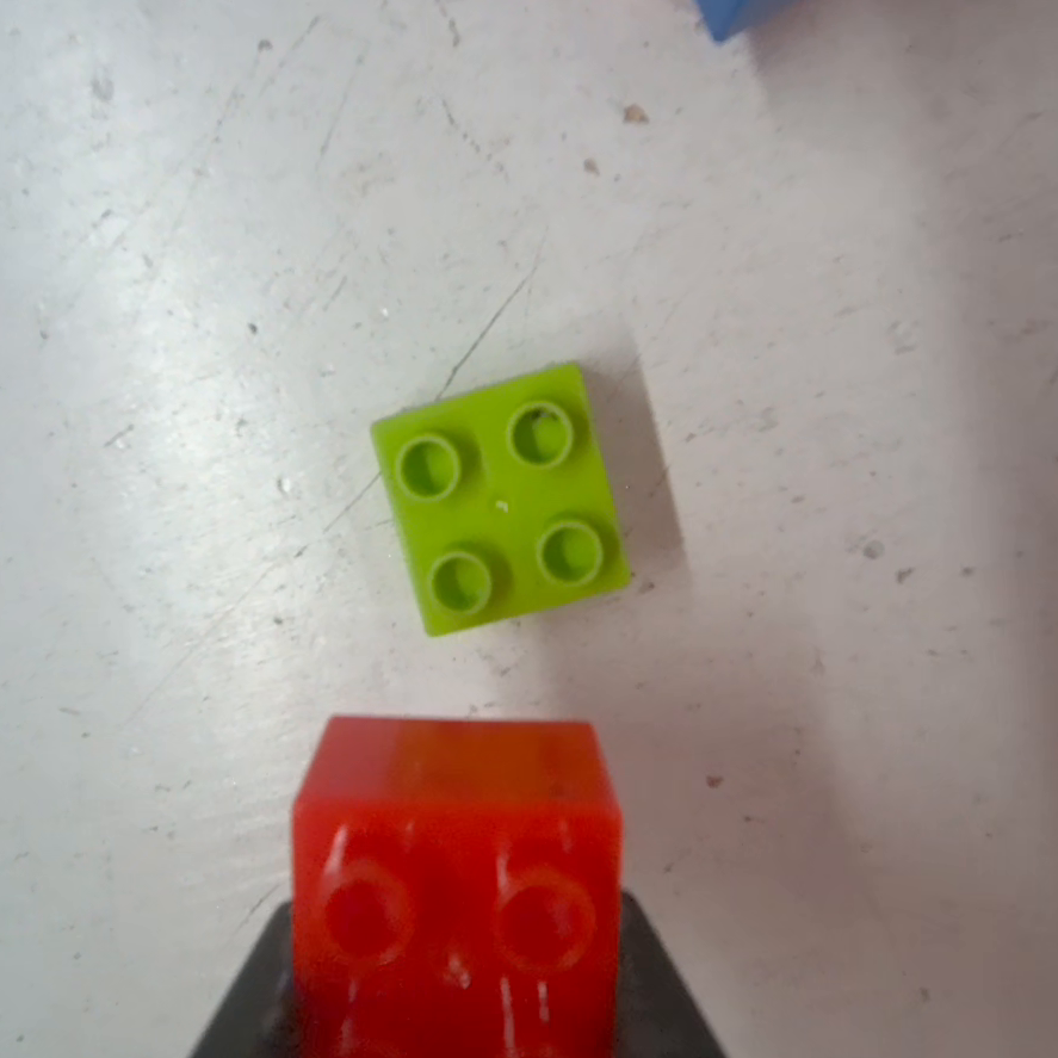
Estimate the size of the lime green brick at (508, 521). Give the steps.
Physical size ≈ 3.4 cm
Edge pixels: (472, 393), (534, 611)
Size in pixels = √((534 − 472)² + (611 − 393)²) = 227 px
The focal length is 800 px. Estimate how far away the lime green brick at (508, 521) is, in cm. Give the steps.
Depth = focal length × physical size / size in pixels = 800 × 3.4 / 227 = 12.0 cm
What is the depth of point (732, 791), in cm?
14.1
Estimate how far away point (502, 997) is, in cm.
7.9
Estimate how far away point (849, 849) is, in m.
0.140
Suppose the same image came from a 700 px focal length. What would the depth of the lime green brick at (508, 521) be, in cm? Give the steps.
Depth = focal length × physical size / size in pixels = 700 × 3.4 / 227 = 10.5 cm
